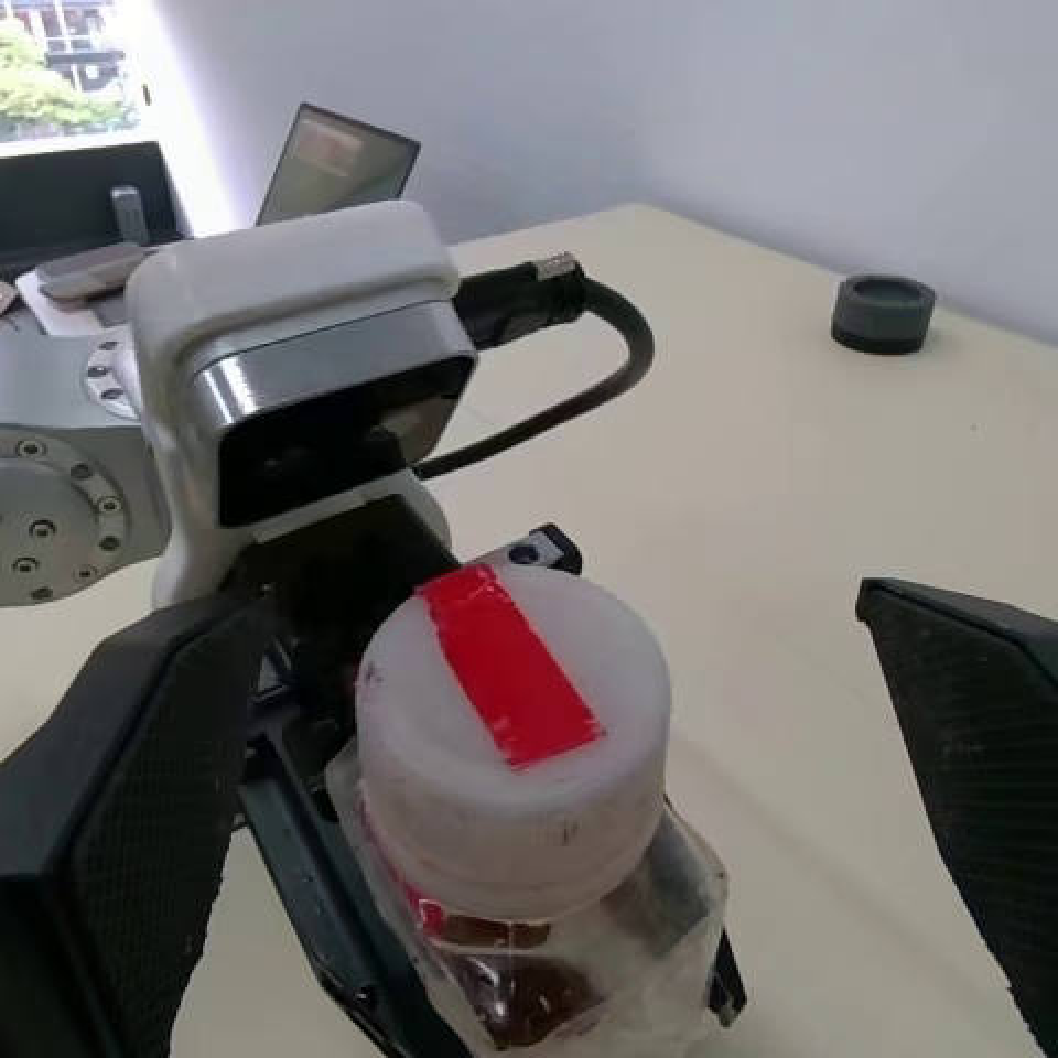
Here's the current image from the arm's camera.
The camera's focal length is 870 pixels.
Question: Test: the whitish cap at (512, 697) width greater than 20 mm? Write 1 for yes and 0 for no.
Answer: 1

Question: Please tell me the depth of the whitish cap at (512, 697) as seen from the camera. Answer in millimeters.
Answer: 109 mm

